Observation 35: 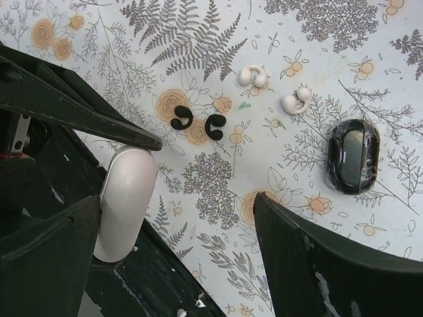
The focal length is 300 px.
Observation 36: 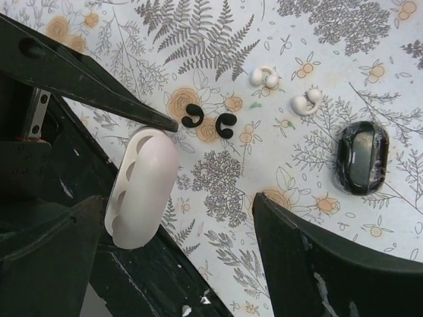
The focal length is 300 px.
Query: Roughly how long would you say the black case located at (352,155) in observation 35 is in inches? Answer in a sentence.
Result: The estimate for the length of the black case located at (352,155) in observation 35 is 2.6 in.
